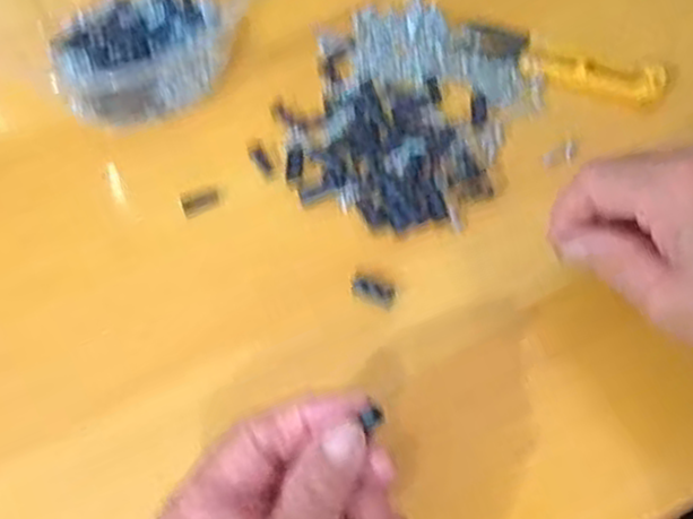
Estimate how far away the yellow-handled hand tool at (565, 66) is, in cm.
43.7
